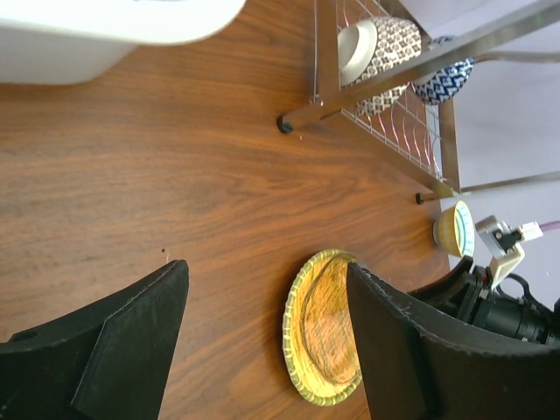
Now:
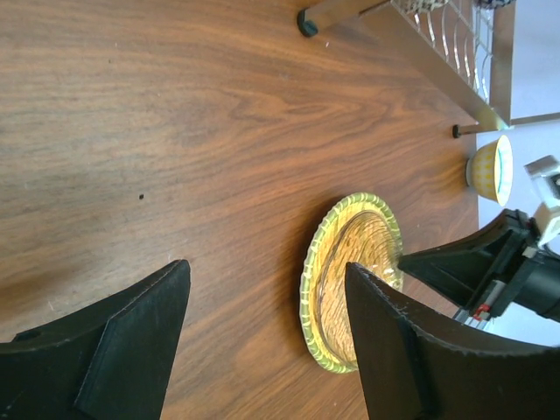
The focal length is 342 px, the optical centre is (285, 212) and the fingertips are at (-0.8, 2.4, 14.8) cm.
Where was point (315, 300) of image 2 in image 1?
[296, 337]
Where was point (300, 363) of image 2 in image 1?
[285, 396]
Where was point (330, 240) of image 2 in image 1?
[307, 287]
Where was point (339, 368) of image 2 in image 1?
[319, 400]
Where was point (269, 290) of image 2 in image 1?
[258, 328]
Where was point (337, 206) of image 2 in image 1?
[311, 260]
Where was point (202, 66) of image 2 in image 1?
[208, 158]
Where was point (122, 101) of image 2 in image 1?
[154, 184]
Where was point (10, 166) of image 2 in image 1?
[83, 229]
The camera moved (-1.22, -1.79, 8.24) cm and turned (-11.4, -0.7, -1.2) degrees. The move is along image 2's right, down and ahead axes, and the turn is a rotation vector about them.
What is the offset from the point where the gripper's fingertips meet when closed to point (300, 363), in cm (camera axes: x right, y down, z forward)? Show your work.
In image 1: (285, 396)
Lens distortion: small
Without the rotation = (285, 396) rotated by (11.4, 0.7, 1.2) degrees = (286, 316)
Shift in y = 316 - 363 = -47 px
Pixels from centre = 316 - 212 = 104 px
Depth = (focal length × move down - pixels from centre × move ahead) / shift = (342 × (-1.79) - 104 × 8.24) / (-47) = (-612.18 - 856.96) / (-47) = -1469.14 / (-47) = 31.3 cm
Right of the camera = (x - centre x) × depth / focal length = (300 - 285) × 31.3 / 342 = 1.4 cm
Down from the camera = (y - centre y) × depth / focal length = (363 - 212) × 31.3 / 342 = 13.8 cm
Offset = (right, down, depth) - fingertips = (1.4, 13.8, 31.3) - (-0.8, 2.4, 14.8) = (2.2, 11.4, 16.5) cm
Between the fingers? no
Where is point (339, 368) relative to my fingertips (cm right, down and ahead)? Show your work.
In image 1: (319, 400)
Lens distortion: small
Without the rotation = (319, 400) rotated by (11.4, 0.7, 1.2) degrees = (317, 320)
Shift in y = 320 - 368 = -48 px
Pixels from centre = 320 - 212 = 108 px
Depth = (focal length × move down - pixels from centre × move ahead) / shift = (342 × (-1.79) - 108 × 8.24) / (-48) = (-612.18 - 889.92) / (-48) = -1502.1 / (-48) = 31.3 cm
Right of the camera = (x - centre x) × depth / focal length = (339 - 285) × 31.3 / 342 = 4.9 cm
Down from the camera = (y - centre y) × depth / focal length = (368 - 212) × 31.3 / 342 = 14.3 cm
Offset = (right, down, depth) - fingertips = (4.9, 14.3, 31.3) - (-0.8, 2.4, 14.8) = (5.7, 11.9, 16.5) cm
Between the fingers? no
